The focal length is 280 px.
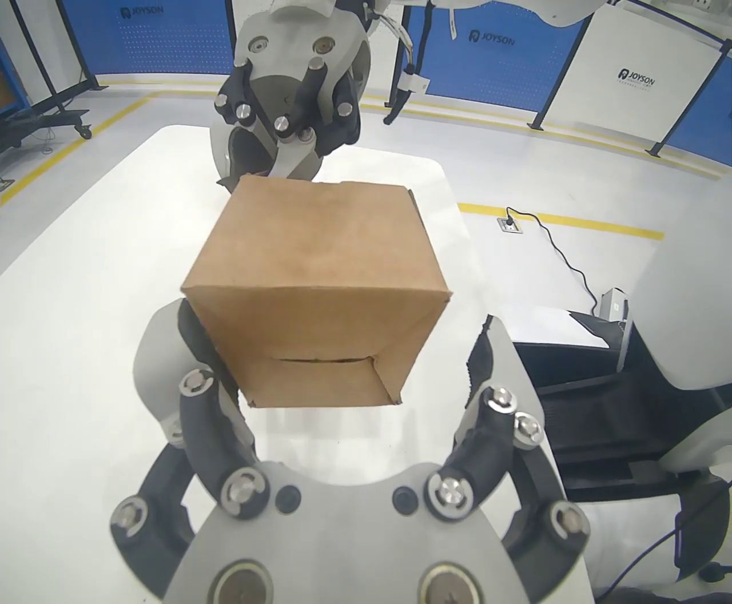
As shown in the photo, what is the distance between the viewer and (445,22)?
2.095 metres

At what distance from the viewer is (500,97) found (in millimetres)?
2520

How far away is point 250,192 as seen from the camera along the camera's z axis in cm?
11.3

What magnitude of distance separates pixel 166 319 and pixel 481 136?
2983 mm

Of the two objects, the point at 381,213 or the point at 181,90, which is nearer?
the point at 381,213

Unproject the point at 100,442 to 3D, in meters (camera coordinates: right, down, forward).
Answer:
(-0.192, 0.104, 0.197)

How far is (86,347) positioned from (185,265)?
0.128m

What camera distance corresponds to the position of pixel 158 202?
391 millimetres

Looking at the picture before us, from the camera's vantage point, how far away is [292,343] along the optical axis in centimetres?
9.6

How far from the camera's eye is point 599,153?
7.950 ft

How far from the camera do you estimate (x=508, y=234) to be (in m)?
1.501

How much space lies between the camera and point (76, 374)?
0.745 ft

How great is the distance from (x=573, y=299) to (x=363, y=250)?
1.552 m

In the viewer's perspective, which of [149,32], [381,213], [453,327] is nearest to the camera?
[381,213]

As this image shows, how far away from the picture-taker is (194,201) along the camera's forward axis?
1.316 feet

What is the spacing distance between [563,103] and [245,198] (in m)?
3.781

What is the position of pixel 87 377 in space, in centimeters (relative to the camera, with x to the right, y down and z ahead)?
(-23.0, 6.2, 22.7)

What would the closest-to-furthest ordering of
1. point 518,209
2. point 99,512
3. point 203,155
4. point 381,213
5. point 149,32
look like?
point 381,213 → point 99,512 → point 203,155 → point 518,209 → point 149,32

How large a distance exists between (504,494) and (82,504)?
31.4 centimetres

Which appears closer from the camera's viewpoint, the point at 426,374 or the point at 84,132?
the point at 426,374

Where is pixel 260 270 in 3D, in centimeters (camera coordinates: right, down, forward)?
(-2.7, -1.1, 8.3)

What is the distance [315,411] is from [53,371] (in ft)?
0.781
